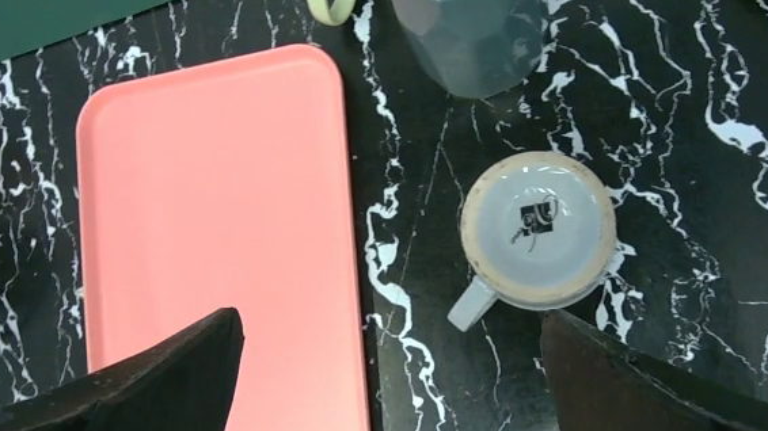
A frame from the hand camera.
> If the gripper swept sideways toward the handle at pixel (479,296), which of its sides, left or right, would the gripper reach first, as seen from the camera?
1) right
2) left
2)
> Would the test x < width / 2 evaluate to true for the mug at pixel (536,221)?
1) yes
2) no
2)
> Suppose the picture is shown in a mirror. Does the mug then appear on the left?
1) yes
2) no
1)
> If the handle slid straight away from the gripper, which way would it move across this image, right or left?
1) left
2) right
2)
